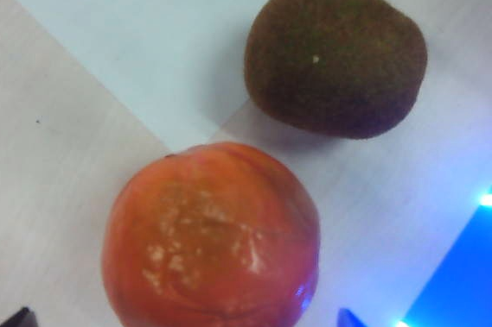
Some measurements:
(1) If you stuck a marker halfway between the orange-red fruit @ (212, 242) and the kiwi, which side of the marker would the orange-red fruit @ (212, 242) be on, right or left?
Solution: Left.
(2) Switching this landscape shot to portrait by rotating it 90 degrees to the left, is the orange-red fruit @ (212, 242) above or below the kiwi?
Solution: Below.
